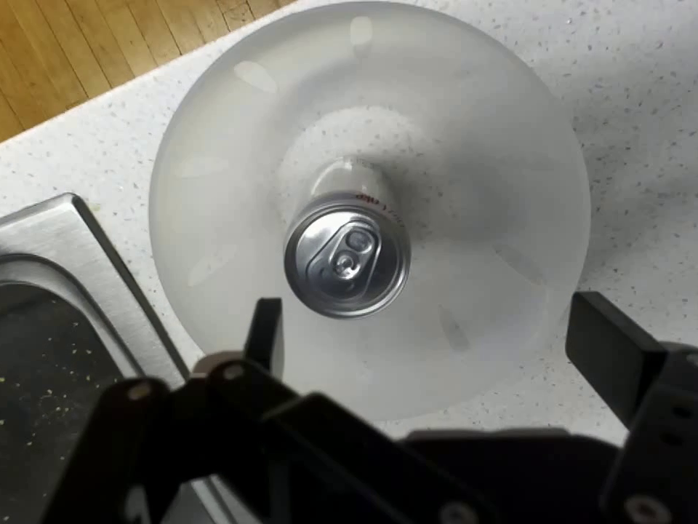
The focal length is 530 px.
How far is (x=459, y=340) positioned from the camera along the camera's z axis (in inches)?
11.64

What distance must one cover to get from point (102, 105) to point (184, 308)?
138mm

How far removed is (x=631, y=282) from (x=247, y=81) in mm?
262

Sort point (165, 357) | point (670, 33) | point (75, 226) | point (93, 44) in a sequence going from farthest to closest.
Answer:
point (93, 44) → point (165, 357) → point (75, 226) → point (670, 33)

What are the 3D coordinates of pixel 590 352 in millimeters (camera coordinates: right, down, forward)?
(66, 25, 149)

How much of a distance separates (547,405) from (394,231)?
8.89 inches

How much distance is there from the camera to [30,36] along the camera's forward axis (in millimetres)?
1085

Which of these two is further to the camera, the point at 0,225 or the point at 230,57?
the point at 0,225

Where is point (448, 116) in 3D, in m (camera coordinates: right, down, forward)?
(0.056, -0.083, 0.306)

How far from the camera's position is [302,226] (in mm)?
217

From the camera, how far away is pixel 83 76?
111.8 centimetres

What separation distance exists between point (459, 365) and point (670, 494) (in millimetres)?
212

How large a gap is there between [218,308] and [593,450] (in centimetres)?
22.5

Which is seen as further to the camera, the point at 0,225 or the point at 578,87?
the point at 0,225

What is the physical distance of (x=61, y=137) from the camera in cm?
31.5

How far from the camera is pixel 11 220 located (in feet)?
1.091

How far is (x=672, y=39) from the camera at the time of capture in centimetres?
29.1

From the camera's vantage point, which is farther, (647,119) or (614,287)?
(614,287)

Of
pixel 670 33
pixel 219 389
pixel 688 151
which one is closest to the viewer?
pixel 219 389

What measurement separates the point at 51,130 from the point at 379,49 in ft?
0.671

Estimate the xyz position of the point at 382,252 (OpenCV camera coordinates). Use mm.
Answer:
(13, -4, 220)

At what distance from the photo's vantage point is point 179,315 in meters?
0.263

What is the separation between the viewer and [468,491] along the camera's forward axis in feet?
0.239
